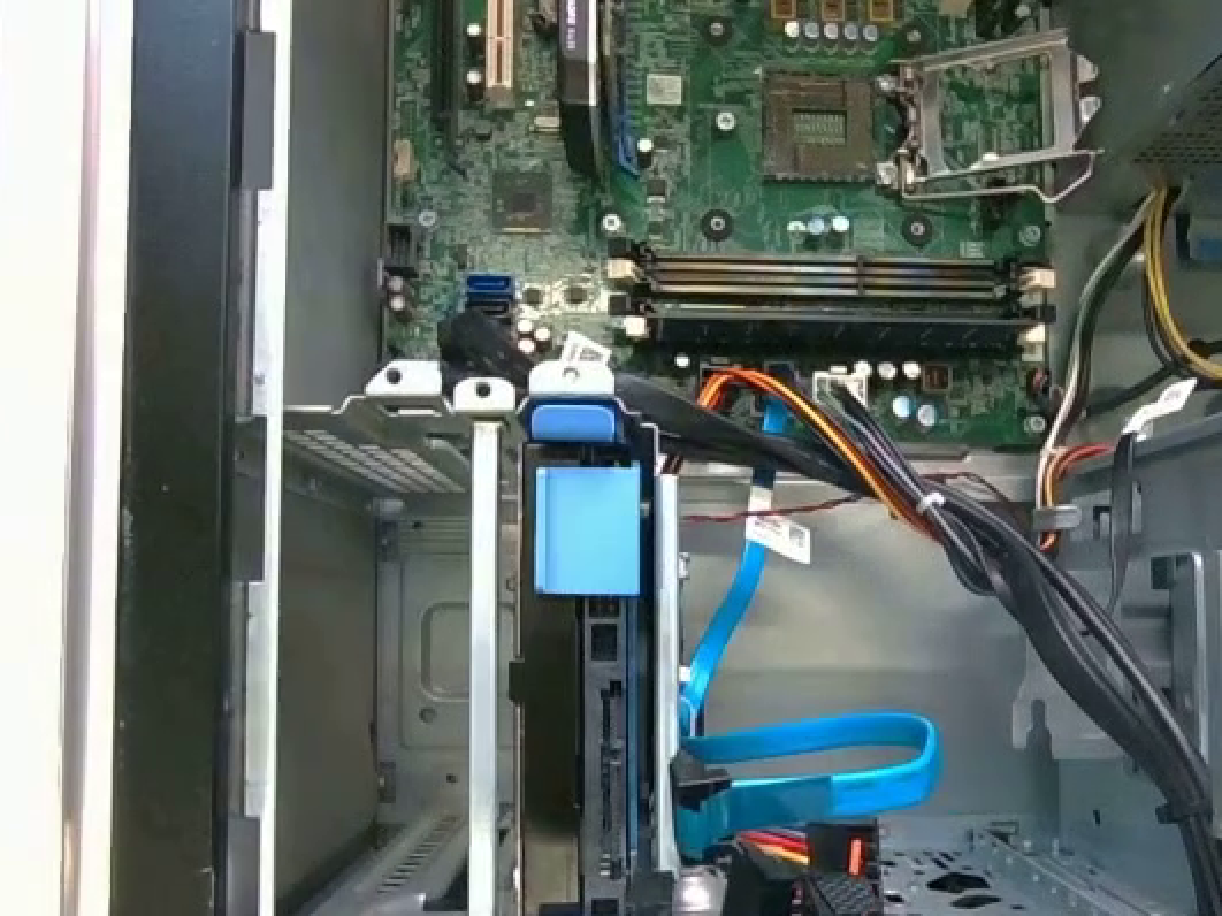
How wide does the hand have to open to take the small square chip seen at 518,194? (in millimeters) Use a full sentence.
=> The real width of the small square chip seen at 518,194 is roughly 21 mm.
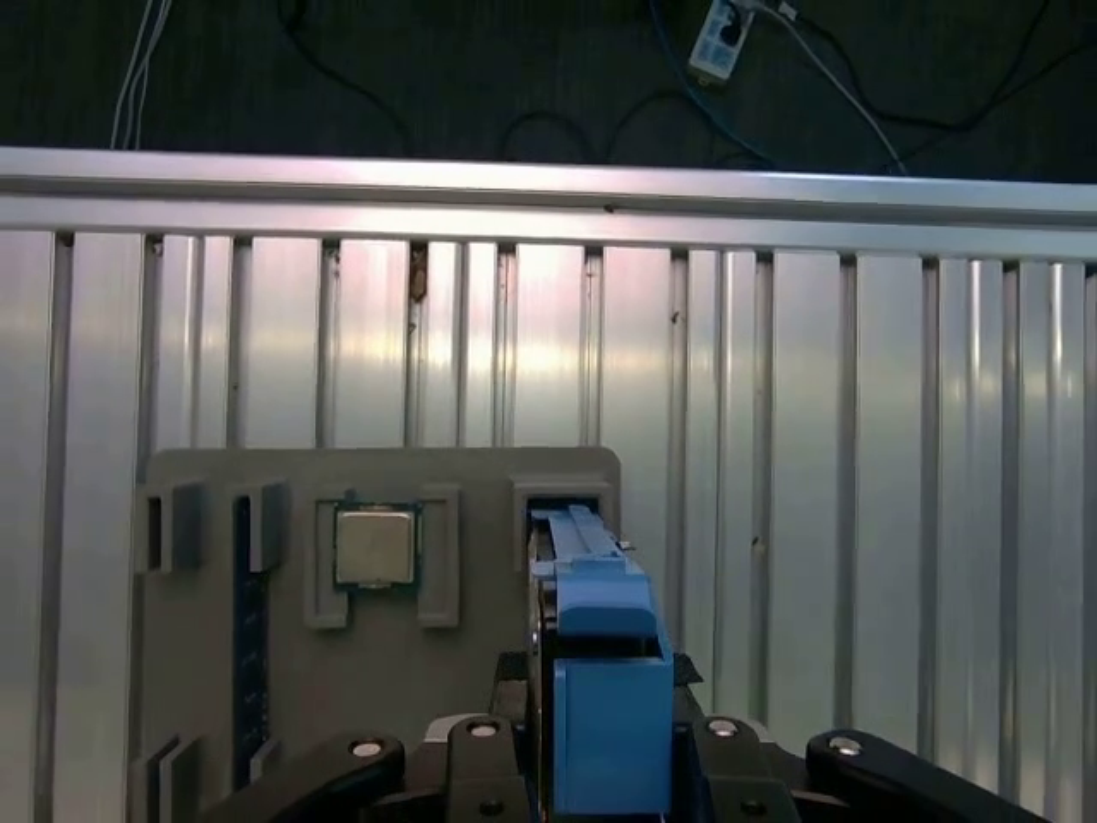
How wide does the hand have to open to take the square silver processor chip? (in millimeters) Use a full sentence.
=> The real width of the square silver processor chip is roughly 32 mm.
